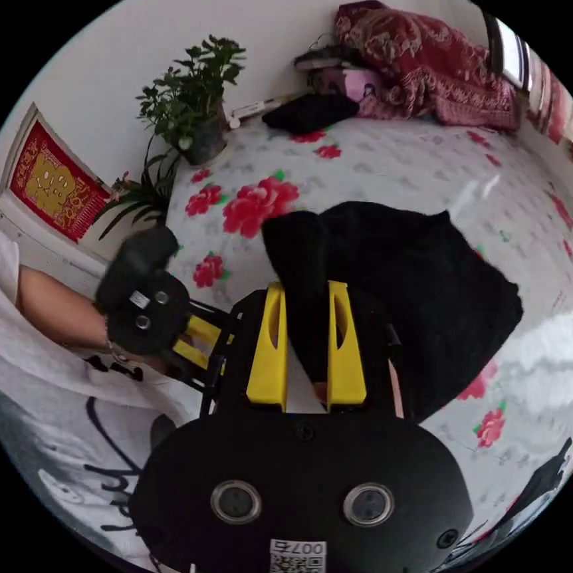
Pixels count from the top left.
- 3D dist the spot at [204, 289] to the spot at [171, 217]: 37.9 cm
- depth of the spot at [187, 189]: 63.9 cm
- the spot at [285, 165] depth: 53.4 cm
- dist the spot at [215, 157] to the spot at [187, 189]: 18.7 cm
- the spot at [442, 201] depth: 35.7 cm
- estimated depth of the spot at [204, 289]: 42.8 cm
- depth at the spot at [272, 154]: 58.4 cm
